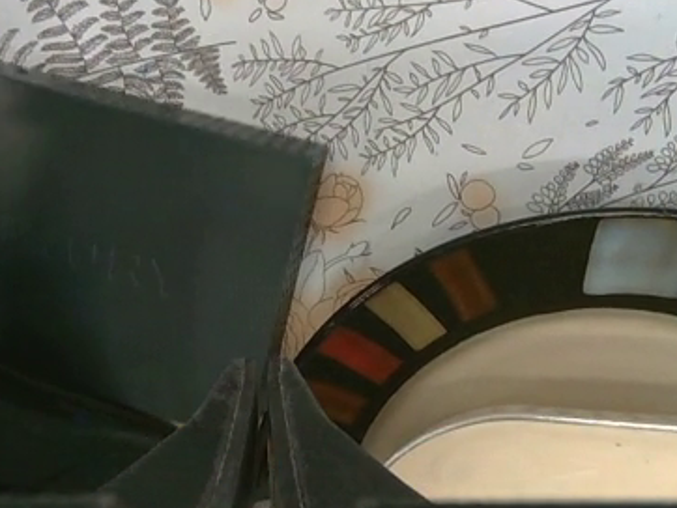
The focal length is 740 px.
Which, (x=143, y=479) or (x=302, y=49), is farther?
(x=302, y=49)

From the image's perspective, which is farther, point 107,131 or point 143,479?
point 107,131

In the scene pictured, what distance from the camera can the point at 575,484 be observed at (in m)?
0.236

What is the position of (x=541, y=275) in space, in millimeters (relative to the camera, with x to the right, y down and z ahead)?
(56, 6, 212)

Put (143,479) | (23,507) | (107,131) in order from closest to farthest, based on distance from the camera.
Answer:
(23,507) → (143,479) → (107,131)

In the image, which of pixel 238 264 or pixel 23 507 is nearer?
pixel 23 507

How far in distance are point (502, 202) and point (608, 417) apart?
7.3 cm

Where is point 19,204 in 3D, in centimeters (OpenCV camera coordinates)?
(-10.3, -1.6, 23.0)

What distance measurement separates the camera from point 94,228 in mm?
228

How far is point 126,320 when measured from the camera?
23.5 centimetres

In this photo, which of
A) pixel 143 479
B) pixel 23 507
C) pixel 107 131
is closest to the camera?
pixel 23 507

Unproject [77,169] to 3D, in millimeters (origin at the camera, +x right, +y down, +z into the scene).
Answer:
(-81, -27, 223)

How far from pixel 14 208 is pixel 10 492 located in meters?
0.090

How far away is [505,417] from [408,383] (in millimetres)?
32

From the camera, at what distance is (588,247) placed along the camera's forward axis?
0.672 ft

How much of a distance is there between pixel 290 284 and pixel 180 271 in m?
0.035

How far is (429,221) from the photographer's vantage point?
0.235 meters

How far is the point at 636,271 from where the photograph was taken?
0.207m

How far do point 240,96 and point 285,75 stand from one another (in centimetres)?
1.6

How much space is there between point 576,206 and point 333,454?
15.5 cm

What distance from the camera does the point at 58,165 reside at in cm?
22.4

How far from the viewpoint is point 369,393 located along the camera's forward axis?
23.3 cm

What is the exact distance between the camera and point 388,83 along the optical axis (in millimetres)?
226
